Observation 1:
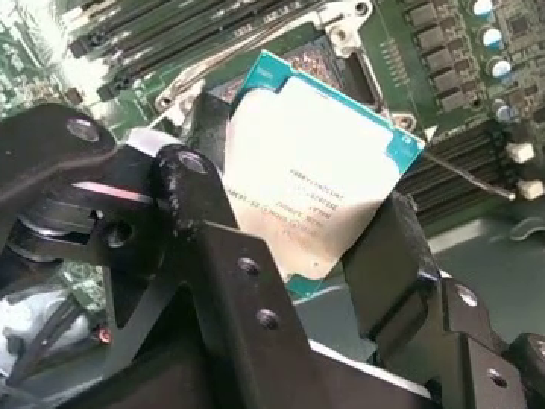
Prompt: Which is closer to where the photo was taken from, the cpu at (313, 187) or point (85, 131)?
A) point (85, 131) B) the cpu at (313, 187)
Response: A)

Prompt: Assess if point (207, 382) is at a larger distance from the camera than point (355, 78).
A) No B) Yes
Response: A)

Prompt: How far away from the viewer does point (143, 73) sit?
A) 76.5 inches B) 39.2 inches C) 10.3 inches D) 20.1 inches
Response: C)

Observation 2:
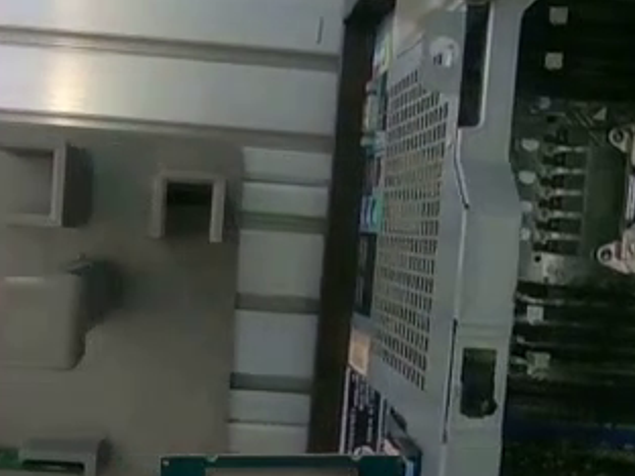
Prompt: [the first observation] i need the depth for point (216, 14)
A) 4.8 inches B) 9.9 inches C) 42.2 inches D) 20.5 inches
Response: B)

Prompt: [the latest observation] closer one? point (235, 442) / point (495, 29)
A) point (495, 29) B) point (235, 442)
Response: A)

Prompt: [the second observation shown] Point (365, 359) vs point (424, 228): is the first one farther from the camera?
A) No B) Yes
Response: B)

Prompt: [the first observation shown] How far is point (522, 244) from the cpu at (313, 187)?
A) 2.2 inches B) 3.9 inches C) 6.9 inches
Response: C)

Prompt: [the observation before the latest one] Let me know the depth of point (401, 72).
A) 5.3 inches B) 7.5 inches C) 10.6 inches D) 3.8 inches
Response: C)

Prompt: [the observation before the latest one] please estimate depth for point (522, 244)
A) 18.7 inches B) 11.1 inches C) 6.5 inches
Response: B)

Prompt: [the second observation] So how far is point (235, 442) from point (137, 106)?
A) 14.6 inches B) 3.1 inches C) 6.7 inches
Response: C)

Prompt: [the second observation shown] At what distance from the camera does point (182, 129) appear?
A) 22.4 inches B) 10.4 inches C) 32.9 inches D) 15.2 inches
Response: D)

